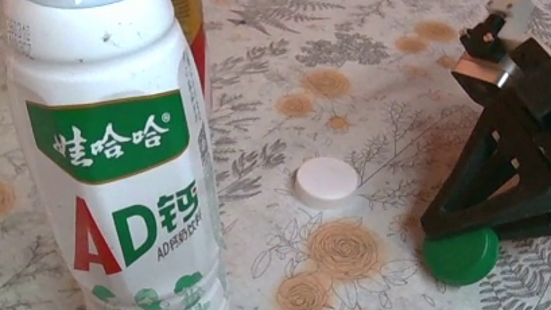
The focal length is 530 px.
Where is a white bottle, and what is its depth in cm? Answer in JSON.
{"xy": [108, 112], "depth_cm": 14.7}
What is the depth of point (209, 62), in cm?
43.9
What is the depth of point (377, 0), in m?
0.54
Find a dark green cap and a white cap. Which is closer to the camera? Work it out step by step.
Dark green cap: at (461, 260), depth ≈ 27.9 cm
White cap: at (326, 181), depth ≈ 32.9 cm
Compare the depths: 27.9 < 32.9
Answer: dark green cap
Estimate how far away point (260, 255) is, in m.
0.30
